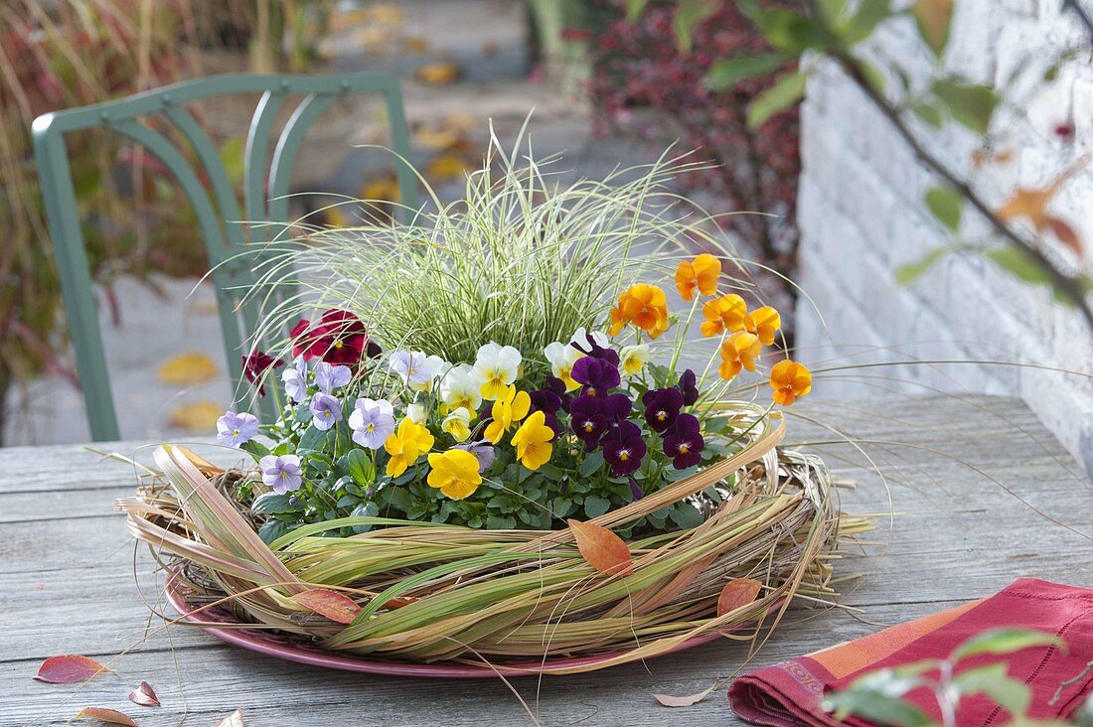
Please give distance of the green stem at column 682, row 340 from the planted arrangement in basket at column 507, row 440. Answer in inches. Return JSON.
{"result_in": 5.8}
What is the depth value of the orange leaf on table at column 69, row 669 in inches? Return JSON.
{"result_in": 44.4}
I'd like the real length of the woven straw nest at column 511, row 567, please. Answer in inches. Return JSON.
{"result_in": 16.6}
What's the overall length of the planted arrangement in basket at column 507, row 440 in inches? Return JSON.
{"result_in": 18.2}
